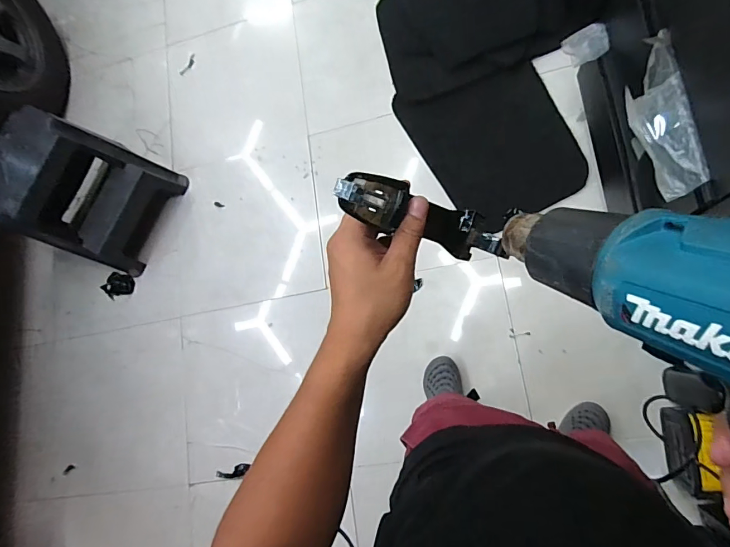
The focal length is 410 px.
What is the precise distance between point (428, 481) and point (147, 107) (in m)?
1.79

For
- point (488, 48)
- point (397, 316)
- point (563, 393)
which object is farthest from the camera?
point (488, 48)

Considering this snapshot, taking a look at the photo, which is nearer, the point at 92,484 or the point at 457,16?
the point at 457,16

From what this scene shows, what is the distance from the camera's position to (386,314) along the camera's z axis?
0.31m

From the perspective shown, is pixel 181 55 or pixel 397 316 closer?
pixel 397 316

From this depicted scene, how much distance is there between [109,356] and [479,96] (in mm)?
1650

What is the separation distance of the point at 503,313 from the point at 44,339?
5.972 ft

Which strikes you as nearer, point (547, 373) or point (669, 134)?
point (669, 134)

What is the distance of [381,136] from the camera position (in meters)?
1.61

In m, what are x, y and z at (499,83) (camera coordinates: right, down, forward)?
(0.443, -0.617, 1.314)

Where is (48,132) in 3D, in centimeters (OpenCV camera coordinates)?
(-94.9, -42.7, 130.8)

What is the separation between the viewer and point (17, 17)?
5.301 feet

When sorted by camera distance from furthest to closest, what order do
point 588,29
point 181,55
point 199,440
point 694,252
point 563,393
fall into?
point 181,55, point 199,440, point 563,393, point 588,29, point 694,252

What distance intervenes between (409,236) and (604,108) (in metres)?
1.05

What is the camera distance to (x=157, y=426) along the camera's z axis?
154.9 centimetres

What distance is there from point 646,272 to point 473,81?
1.33 metres

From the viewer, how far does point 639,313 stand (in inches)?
7.80

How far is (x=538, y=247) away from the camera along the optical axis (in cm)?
26.3

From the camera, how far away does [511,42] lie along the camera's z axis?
1293 millimetres

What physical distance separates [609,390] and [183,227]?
1.53 m

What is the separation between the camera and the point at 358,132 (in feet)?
5.20

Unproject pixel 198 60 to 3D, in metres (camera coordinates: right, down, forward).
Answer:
(-0.661, -0.853, 1.699)

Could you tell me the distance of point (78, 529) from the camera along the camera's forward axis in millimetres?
1606
